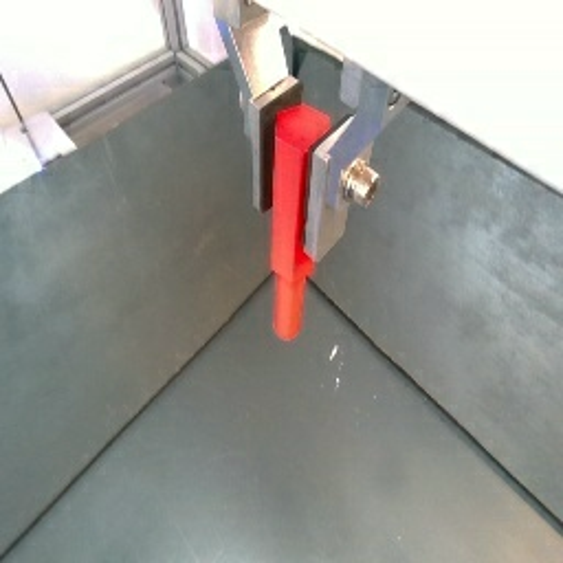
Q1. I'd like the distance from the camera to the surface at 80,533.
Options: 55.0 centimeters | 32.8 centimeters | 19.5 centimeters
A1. 32.8 centimeters

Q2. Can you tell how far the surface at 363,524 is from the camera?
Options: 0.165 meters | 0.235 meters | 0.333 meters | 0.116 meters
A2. 0.333 meters

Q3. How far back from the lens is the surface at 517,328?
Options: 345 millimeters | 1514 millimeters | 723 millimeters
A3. 345 millimeters

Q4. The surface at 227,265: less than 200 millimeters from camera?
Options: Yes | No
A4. No

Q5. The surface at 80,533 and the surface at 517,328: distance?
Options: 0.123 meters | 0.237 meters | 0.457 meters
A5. 0.457 meters

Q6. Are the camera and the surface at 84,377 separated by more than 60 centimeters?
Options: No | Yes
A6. No

